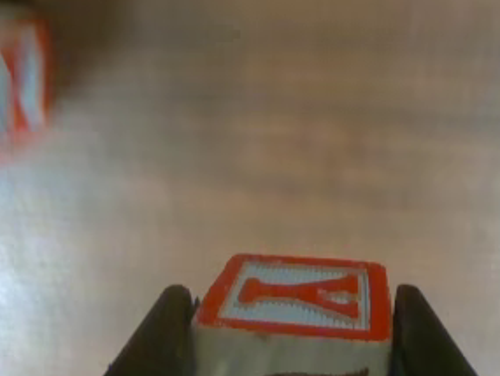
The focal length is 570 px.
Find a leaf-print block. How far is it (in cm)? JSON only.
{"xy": [292, 324], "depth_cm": 7.8}
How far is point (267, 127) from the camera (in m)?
0.153
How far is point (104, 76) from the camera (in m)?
0.154
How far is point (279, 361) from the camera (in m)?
0.076
